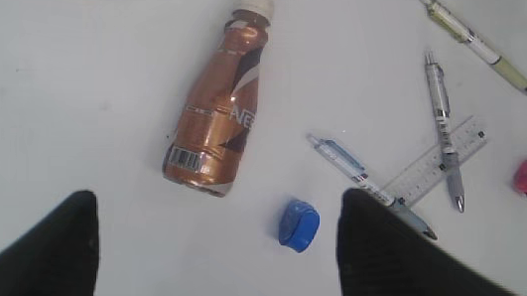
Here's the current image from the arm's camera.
1. Please tell me the depth of the bottle as seen from the camera. No need to be exact.
Estimated at 36 cm.
2. Give the horizontal offset in the image from the fingertips to the ruler. No need to be exact.
Something like 18 cm right.
3. Ignoring left-right and up-down, how far ahead of the fingers along the tool axis is the ruler? No need to be exact.
I'd say 29 cm.
